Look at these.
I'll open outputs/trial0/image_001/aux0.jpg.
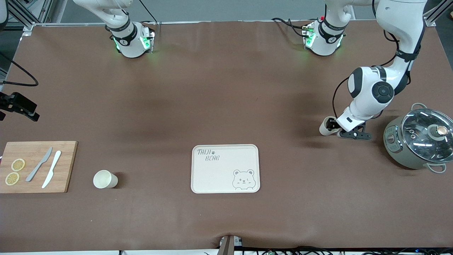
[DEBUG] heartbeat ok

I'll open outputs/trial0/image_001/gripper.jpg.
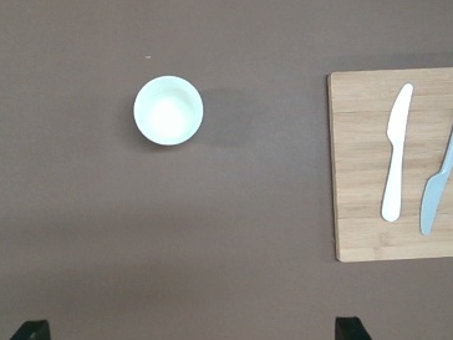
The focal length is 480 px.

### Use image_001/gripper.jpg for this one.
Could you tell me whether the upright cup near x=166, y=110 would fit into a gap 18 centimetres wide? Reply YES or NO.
YES.

